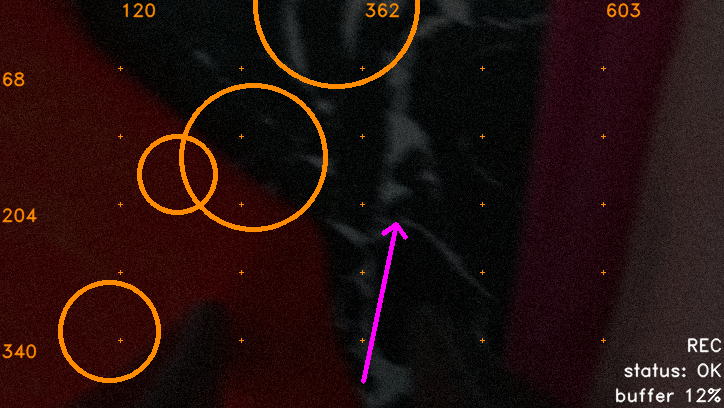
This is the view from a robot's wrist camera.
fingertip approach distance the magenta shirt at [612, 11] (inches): 1
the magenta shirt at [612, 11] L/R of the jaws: right
